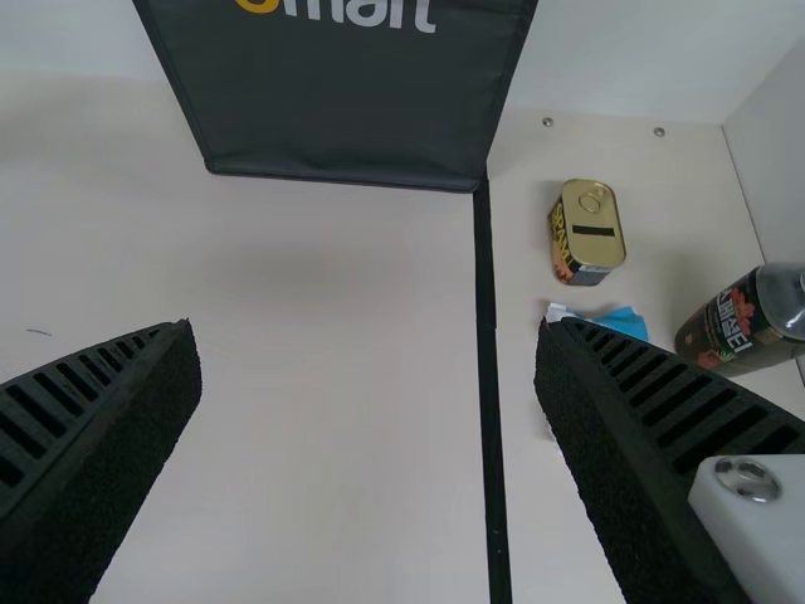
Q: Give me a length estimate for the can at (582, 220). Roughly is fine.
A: ~0.11 m
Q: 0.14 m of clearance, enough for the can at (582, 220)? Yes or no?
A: yes
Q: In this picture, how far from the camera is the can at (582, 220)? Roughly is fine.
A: ~0.48 m
